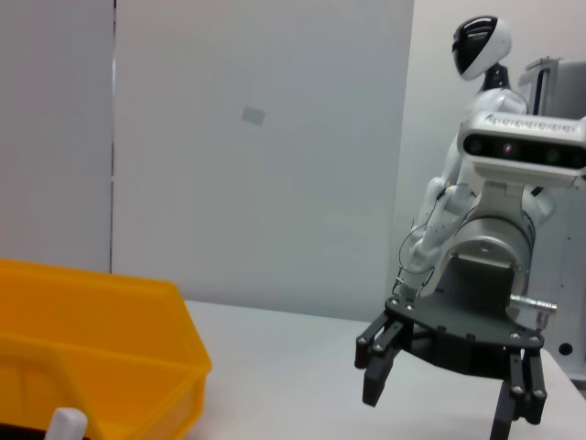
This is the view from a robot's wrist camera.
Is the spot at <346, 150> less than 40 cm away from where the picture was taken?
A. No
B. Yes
A. No
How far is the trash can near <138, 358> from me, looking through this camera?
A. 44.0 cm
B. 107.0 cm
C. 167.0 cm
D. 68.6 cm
A. 44.0 cm
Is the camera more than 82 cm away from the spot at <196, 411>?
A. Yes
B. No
B. No
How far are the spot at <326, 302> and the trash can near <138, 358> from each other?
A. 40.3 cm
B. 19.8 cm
A. 40.3 cm
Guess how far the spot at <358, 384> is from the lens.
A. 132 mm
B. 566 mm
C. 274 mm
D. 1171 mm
B. 566 mm
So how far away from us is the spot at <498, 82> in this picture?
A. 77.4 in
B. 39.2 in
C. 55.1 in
A. 77.4 in
